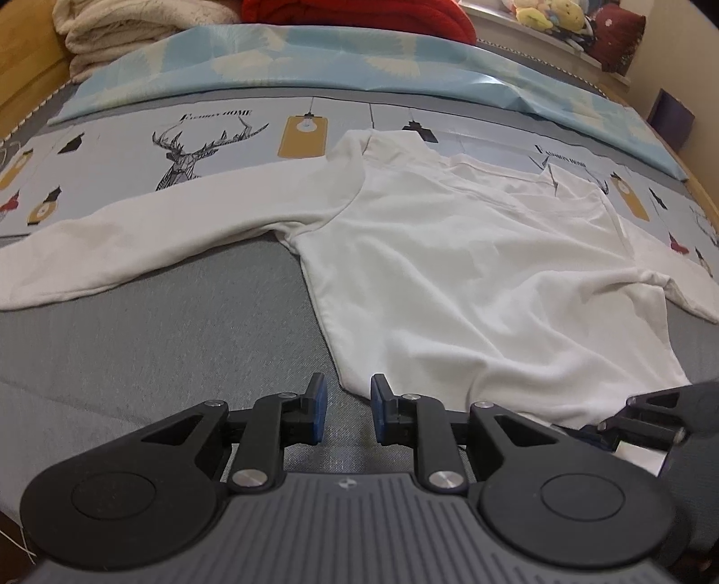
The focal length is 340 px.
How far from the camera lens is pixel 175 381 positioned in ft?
0.782

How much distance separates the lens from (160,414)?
222 millimetres

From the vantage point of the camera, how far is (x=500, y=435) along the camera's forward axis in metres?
0.076

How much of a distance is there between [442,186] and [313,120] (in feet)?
0.749

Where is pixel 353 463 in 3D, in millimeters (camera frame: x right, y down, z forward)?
(2, 114, 218)

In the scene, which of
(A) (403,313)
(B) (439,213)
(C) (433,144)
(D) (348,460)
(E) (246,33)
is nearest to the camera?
(D) (348,460)

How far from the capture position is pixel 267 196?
0.355 metres

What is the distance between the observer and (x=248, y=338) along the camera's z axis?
26.4cm

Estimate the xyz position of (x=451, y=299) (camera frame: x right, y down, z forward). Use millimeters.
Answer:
(90, -3, 291)

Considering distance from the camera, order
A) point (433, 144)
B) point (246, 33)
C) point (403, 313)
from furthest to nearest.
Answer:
point (246, 33)
point (433, 144)
point (403, 313)

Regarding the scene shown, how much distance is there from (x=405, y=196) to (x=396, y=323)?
6.77 inches

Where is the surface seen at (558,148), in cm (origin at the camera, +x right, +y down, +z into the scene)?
(41.3, -30.7, 52.3)

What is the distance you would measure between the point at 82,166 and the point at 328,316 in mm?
496

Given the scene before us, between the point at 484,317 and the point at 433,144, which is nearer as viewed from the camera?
the point at 484,317

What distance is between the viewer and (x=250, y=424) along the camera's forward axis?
0.084m

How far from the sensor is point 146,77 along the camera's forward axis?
1.725ft

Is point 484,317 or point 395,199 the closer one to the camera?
point 484,317

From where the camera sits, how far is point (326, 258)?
0.306 m

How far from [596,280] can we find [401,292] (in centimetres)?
25.5

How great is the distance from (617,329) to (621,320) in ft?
0.070

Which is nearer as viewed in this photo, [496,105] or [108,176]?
[108,176]

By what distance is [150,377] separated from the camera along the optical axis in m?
0.237

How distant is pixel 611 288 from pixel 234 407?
1.437 feet
